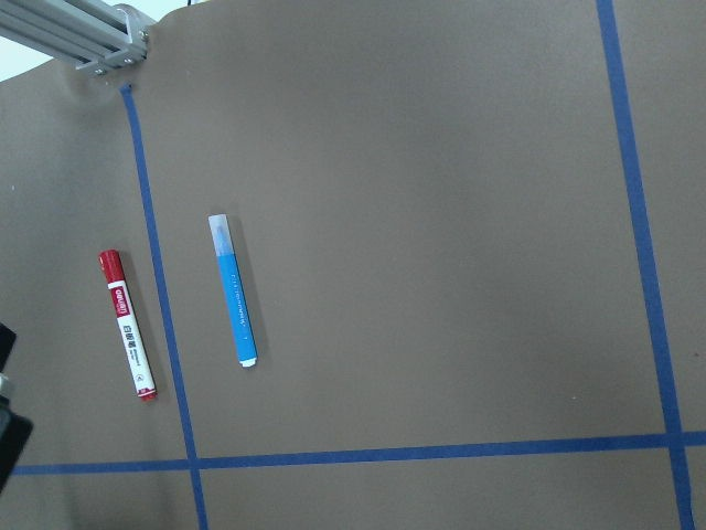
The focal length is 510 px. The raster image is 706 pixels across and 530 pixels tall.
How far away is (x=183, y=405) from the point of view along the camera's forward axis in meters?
0.470

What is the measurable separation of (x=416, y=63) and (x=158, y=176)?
0.252 meters

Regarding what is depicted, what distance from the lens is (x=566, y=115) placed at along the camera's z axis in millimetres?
364

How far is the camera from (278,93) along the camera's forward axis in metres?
0.430

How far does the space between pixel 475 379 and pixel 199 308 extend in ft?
0.817

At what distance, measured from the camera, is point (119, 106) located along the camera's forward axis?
478 mm

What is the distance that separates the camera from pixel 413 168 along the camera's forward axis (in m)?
0.399

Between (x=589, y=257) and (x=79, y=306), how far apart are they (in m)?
0.463

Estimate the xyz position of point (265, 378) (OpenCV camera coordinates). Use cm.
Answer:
(-7.7, 10.0, 44.4)

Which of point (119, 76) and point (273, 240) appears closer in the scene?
point (273, 240)

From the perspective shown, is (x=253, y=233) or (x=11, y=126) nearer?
(x=253, y=233)

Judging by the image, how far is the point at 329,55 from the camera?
41.6 centimetres

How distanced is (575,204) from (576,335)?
3.69 inches

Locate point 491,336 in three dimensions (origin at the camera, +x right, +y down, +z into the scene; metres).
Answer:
(0.105, 0.055, 0.385)

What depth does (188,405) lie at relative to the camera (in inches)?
18.45

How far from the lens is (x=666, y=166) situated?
346mm

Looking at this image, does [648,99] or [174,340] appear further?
[174,340]

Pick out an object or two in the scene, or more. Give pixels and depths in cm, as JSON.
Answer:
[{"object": "blue pen", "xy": [235, 292], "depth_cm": 44.0}]
